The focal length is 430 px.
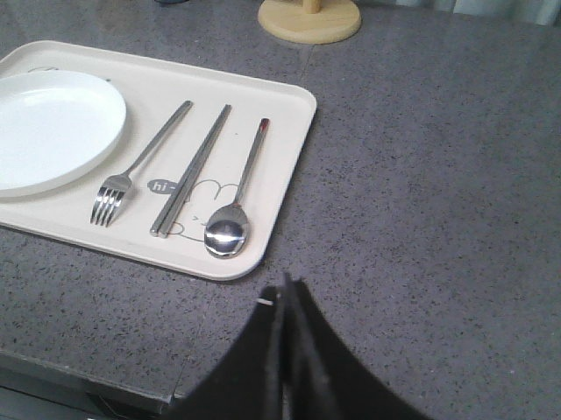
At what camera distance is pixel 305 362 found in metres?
0.077

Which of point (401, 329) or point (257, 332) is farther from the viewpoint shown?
point (401, 329)

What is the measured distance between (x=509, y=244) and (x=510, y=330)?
0.272ft

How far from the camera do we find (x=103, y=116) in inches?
18.02

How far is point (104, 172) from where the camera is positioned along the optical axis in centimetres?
41.4

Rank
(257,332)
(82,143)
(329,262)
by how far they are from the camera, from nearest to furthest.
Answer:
(257,332) → (329,262) → (82,143)

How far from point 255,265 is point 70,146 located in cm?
23.3

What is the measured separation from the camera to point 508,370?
30.4cm

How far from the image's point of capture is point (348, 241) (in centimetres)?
37.3

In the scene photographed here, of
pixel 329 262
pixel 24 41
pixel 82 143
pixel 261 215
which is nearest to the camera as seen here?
pixel 329 262

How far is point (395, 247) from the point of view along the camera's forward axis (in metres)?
0.370

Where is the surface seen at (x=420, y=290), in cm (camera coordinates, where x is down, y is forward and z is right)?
(7.2, 34.4, 11.3)

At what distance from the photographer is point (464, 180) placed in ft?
1.399

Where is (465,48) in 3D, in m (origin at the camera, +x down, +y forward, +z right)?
(-0.208, 0.597, 0.257)

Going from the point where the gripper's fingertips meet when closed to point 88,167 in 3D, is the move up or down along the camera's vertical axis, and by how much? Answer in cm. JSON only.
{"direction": "up", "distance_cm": 6.1}

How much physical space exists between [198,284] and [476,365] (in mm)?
211

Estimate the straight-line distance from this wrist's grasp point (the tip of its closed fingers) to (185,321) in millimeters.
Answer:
225

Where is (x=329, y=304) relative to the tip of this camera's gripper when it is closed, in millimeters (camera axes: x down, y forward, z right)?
(49, 217, 37)

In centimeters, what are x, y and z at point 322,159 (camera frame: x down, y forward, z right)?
(-4.1, 44.1, 4.5)

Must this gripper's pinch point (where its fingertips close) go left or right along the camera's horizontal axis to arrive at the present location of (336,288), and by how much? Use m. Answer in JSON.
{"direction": "right", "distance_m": 0.043}

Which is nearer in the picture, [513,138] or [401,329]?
[401,329]

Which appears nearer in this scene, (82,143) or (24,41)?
(82,143)

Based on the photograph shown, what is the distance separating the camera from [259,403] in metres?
0.064

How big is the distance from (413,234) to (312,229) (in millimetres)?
88

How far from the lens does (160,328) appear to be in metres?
0.318

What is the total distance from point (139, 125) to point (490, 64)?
1.477 feet

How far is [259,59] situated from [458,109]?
0.254 m
